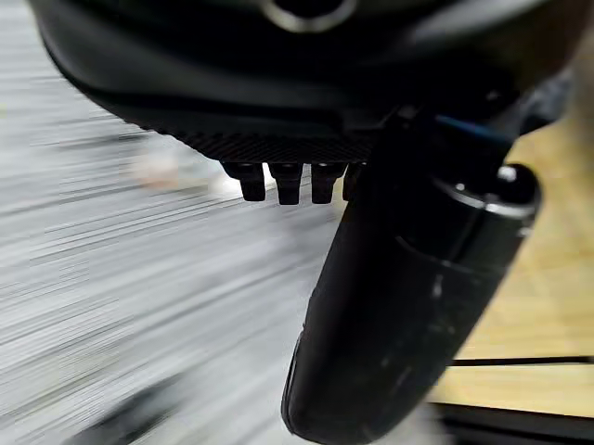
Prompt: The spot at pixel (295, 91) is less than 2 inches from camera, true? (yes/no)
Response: no

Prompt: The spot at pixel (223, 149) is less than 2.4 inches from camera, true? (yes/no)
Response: no

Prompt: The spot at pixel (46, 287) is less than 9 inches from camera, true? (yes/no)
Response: no

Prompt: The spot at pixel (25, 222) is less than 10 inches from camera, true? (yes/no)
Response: no

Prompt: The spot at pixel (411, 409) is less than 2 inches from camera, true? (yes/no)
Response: no

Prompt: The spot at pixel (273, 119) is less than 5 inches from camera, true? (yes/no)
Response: yes

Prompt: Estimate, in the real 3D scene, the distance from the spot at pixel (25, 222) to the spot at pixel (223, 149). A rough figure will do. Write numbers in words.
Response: twenty-nine inches

